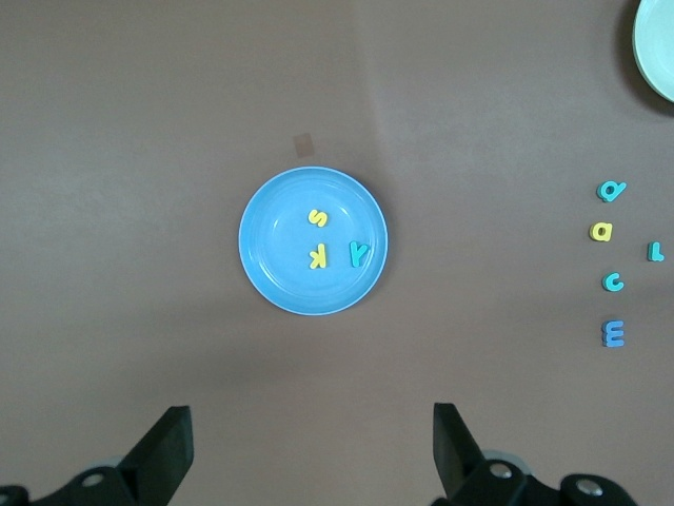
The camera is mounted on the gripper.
Should you shift left or right to be lined up with the blue plate at <281, 236>?
left
how far do I still have to push forward to be even with the blue plate at <281, 236>
Report lengths in meters.
about 0.401 m
